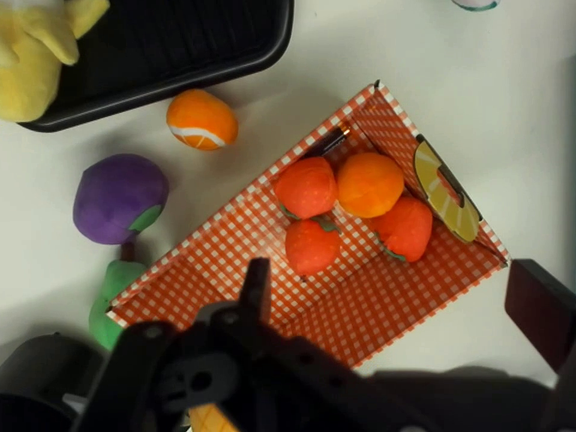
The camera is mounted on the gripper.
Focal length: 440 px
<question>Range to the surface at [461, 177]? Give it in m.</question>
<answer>0.419 m</answer>
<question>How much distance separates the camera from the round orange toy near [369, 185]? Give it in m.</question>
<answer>0.361 m</answer>
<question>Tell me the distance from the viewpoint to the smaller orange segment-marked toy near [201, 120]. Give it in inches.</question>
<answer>13.4 in</answer>
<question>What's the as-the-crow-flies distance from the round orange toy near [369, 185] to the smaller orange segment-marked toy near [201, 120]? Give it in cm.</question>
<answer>14.3 cm</answer>
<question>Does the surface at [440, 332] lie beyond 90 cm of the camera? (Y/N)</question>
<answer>N</answer>
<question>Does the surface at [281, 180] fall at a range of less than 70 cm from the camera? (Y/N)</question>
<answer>Y</answer>
